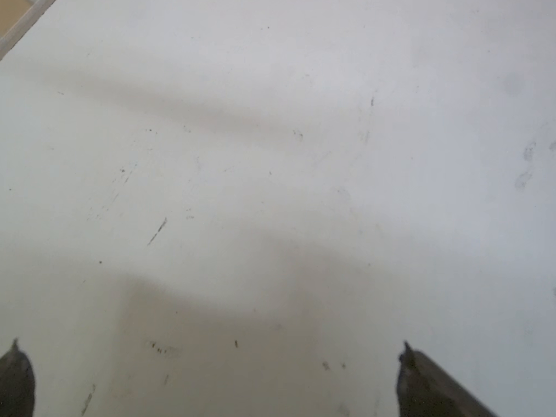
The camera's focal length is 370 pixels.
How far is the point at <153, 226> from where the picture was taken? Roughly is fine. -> approximately 16 centimetres
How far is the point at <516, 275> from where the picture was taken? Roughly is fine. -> approximately 17 centimetres
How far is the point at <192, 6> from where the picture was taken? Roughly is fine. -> approximately 23 centimetres
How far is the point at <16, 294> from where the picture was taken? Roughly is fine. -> approximately 14 centimetres
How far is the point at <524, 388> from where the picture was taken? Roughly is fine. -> approximately 15 centimetres
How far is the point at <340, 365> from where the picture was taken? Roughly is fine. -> approximately 14 centimetres
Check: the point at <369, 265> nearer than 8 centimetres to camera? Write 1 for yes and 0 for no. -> 0
